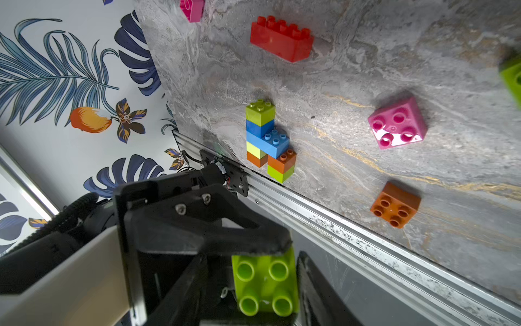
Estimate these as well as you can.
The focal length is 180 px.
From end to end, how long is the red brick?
6.9 centimeters
